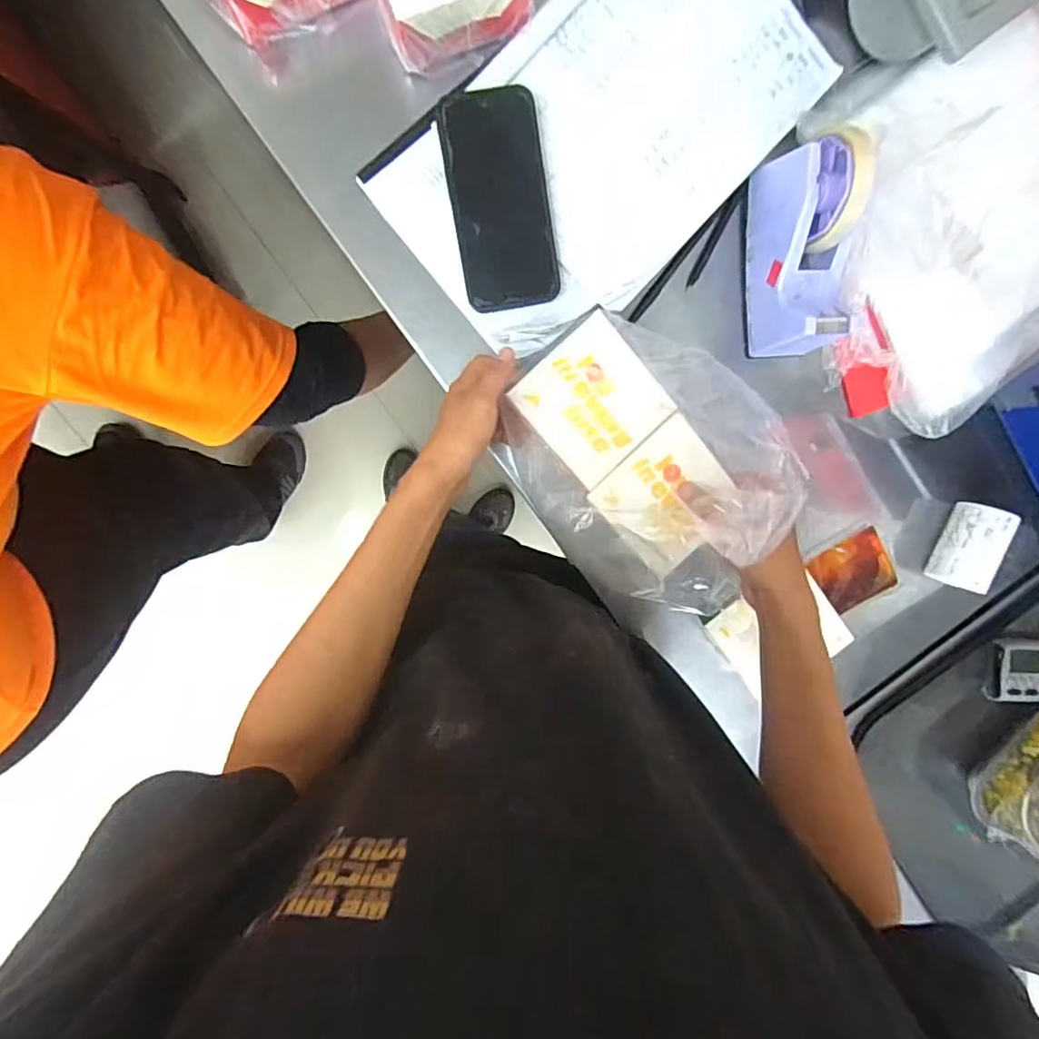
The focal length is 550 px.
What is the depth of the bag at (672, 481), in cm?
49.0
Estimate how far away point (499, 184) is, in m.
0.449
